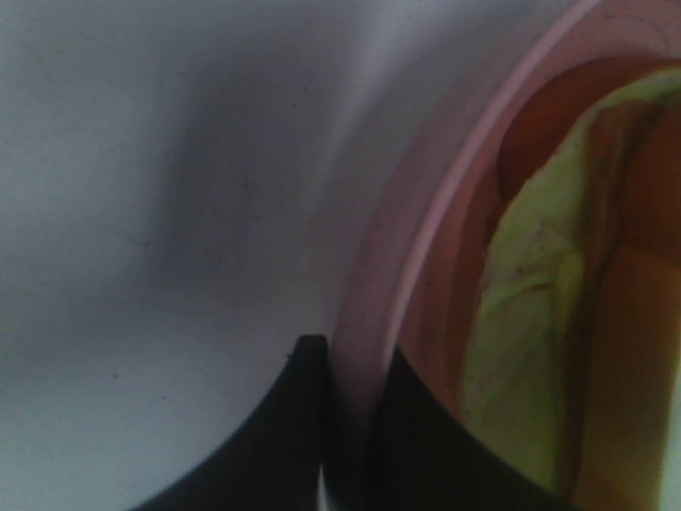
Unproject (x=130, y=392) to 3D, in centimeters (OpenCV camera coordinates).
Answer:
(-5.9, 4.4, 14.9)

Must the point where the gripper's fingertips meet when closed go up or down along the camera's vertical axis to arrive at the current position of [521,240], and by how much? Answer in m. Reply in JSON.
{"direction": "up", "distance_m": 0.030}

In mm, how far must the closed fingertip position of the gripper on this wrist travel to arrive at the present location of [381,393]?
31

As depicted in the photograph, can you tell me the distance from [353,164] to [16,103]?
0.091m

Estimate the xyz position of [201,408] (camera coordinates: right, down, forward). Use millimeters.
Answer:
(-42, 52, 162)

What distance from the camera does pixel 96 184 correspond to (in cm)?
13.3

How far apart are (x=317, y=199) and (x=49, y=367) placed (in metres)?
0.086

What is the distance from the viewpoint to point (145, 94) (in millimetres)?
134

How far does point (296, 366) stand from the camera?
9.9 centimetres

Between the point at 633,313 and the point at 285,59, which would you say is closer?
the point at 633,313

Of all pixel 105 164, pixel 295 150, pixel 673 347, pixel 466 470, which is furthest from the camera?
pixel 295 150

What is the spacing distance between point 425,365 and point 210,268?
6.6 centimetres

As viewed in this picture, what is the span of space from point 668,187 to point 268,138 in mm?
100

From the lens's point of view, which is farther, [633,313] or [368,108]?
[368,108]

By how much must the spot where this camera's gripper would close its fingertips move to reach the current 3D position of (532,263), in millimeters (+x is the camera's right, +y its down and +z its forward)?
(45, -25, 7)

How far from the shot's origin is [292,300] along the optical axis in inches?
6.65

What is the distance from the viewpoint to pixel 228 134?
0.482ft

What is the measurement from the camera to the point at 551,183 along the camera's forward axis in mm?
123

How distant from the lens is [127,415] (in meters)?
0.151

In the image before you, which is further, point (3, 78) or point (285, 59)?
point (285, 59)

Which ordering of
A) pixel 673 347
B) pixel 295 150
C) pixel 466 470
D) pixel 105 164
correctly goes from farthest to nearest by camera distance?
pixel 295 150, pixel 105 164, pixel 673 347, pixel 466 470

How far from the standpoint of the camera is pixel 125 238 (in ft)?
0.458

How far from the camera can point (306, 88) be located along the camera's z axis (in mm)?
155

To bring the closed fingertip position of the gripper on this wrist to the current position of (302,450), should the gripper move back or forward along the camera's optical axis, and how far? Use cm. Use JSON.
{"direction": "back", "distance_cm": 4.7}

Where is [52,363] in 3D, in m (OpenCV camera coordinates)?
(-0.074, 0.033, 0.137)

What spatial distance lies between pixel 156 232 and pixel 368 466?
8.5 centimetres

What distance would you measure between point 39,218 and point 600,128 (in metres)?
0.133
